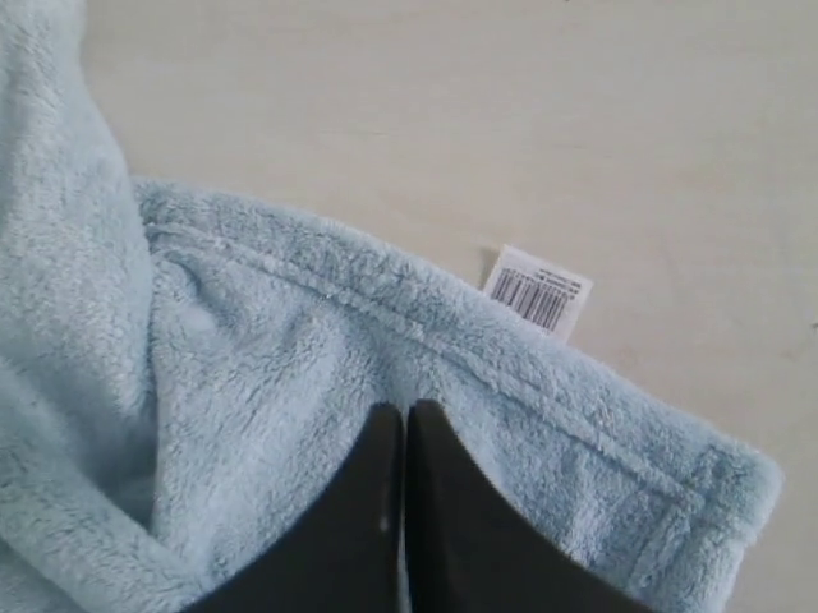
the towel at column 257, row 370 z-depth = 19.9 cm
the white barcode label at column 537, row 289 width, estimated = 1.9 cm
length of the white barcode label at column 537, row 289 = 3.0 cm
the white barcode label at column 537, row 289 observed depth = 19.9 cm
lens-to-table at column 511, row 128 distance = 21.5 cm
